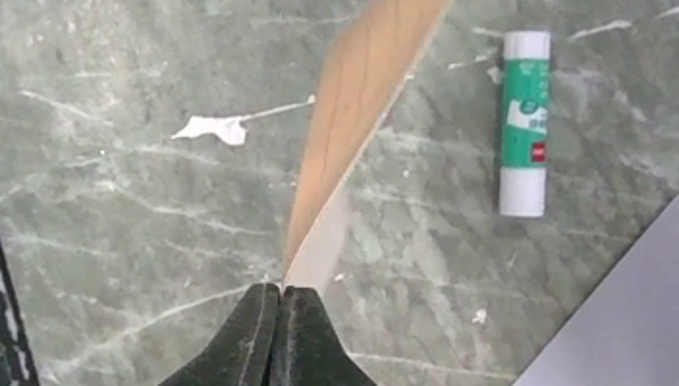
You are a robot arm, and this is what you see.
### Between point (431, 55) and point (298, 334), which is further from where the shot was taken?
That would be point (431, 55).

### Point (244, 182): more than 200 millimetres from the lens or not?
Yes

### the depth at point (251, 89)? No need to be exact.
The depth is 397 millimetres.

### what depth is point (101, 199) at
No need to be exact.
It's 409 millimetres away.

### For the log: distance between point (298, 334) and point (244, 182)? No need to be exact.
Straight line: 288 millimetres.

### Quick one: depth of point (213, 172)? No need to be exact.
About 402 millimetres.

### How far off is point (375, 354) from whoever took this picture? No need to be exact.
403 millimetres from the camera.

